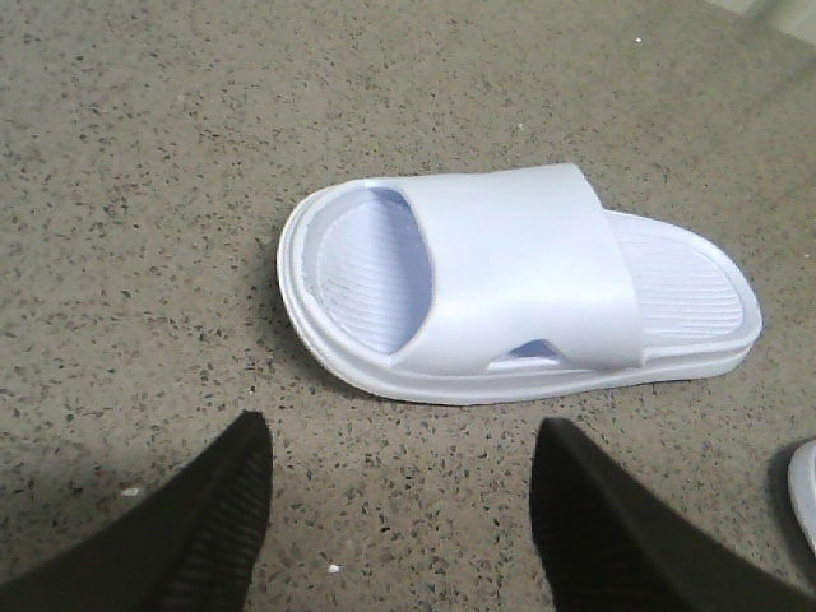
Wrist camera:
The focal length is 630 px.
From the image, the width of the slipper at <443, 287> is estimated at 9.0cm.
